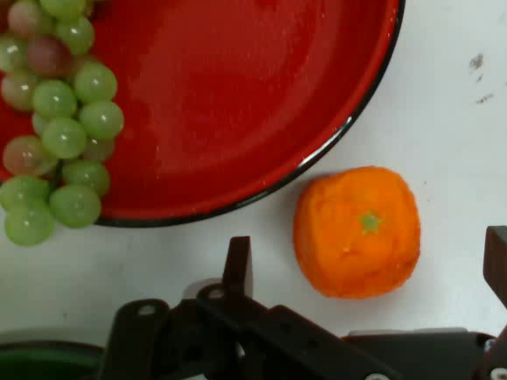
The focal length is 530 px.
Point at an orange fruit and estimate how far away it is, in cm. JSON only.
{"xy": [356, 221], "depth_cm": 21.3}
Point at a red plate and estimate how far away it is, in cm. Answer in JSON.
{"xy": [246, 73], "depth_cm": 26.8}
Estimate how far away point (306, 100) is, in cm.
26.3
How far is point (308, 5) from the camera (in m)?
0.271
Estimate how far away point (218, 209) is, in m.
0.233
